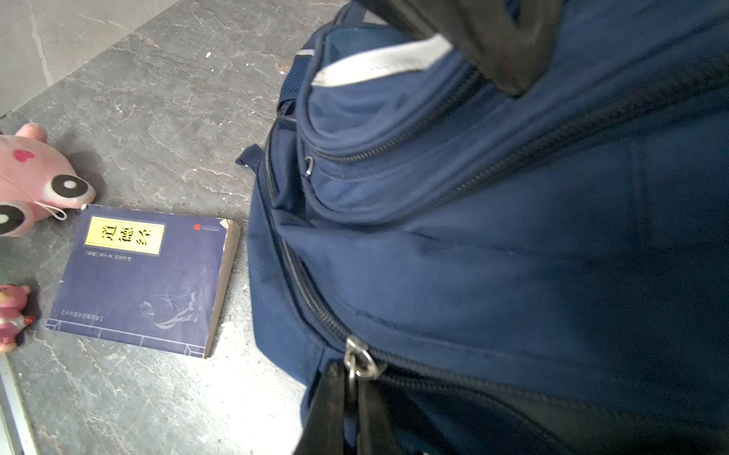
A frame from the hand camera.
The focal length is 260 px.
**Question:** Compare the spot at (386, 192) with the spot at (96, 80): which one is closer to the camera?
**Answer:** the spot at (386, 192)

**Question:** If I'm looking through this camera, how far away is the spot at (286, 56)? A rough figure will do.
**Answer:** 377 mm

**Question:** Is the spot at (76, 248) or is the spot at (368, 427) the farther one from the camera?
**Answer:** the spot at (76, 248)

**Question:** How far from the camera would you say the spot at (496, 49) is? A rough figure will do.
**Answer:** 66 mm

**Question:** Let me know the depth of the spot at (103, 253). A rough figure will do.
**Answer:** 293 mm

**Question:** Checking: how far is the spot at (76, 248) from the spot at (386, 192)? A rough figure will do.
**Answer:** 389 mm

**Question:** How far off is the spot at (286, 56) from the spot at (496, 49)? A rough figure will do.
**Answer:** 389 mm

